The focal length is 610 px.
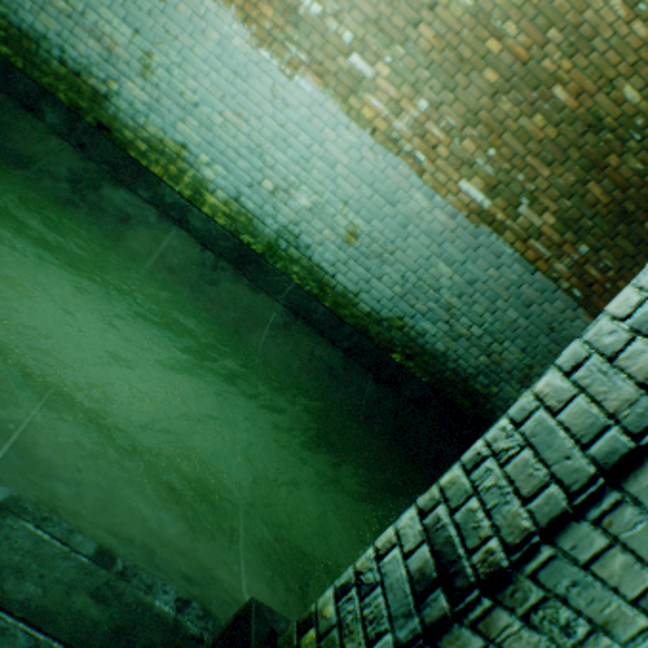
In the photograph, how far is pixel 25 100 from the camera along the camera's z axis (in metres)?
5.41

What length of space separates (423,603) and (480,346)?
17.7ft

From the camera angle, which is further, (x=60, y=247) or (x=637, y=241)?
(x=637, y=241)

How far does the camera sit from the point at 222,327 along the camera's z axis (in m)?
5.44

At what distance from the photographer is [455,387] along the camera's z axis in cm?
687

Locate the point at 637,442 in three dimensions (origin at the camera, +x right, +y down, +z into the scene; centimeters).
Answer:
(64, 24, 133)

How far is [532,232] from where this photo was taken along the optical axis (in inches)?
248

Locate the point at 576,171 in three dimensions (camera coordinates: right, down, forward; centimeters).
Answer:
(236, -145, 602)

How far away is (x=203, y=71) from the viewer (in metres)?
5.55

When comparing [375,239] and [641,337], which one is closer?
[641,337]

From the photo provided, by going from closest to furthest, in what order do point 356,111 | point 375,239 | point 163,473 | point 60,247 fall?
point 163,473 → point 60,247 → point 356,111 → point 375,239

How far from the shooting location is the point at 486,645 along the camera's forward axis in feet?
4.80

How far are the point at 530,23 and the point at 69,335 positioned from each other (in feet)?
14.8

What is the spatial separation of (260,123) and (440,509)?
479 cm

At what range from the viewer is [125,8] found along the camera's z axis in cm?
532

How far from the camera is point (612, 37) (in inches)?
206

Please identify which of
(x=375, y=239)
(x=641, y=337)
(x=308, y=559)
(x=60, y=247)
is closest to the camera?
(x=641, y=337)

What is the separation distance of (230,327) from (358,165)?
201cm

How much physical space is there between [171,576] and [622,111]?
542cm

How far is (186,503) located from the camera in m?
3.13

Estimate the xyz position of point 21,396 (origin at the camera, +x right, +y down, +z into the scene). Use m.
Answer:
(-1.48, 0.35, 2.86)

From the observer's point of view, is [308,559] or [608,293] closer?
[308,559]

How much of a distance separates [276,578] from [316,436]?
2.16 m
